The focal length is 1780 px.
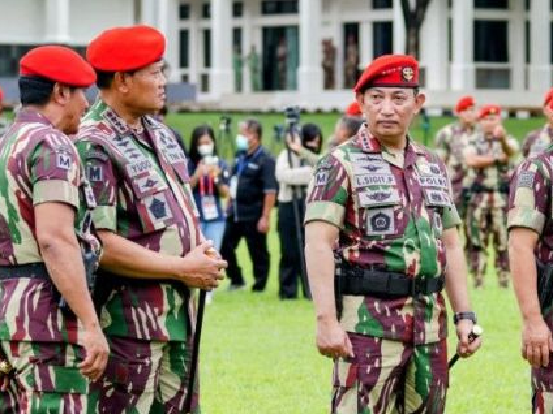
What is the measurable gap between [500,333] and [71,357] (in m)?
10.5

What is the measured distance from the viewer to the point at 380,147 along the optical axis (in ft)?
27.0

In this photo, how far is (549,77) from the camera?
66.3m

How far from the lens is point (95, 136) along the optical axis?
7.75m

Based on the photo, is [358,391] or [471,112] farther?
[471,112]

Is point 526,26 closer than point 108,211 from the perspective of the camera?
No

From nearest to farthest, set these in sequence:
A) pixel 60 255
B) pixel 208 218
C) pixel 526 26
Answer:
pixel 60 255
pixel 208 218
pixel 526 26

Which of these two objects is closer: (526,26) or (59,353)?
(59,353)

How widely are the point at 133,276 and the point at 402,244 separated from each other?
1.25 m

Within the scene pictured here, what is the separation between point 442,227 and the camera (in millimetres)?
8339

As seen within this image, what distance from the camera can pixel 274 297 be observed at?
21514 mm

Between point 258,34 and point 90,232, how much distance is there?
62657 millimetres

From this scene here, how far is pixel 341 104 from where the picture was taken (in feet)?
206

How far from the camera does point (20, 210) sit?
7.23m

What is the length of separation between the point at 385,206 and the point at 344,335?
62 cm

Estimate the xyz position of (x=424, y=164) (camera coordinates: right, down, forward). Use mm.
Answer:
(689, -197, 8295)

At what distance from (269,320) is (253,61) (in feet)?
164

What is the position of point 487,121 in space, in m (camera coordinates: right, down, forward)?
(2.65, -1.08, 22.43)

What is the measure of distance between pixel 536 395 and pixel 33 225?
2648 mm

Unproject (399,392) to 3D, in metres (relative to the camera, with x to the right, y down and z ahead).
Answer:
(0.56, 0.85, 8.15)

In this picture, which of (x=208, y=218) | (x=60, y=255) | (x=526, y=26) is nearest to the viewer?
(x=60, y=255)

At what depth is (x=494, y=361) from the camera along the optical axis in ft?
49.6

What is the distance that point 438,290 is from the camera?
8174 mm
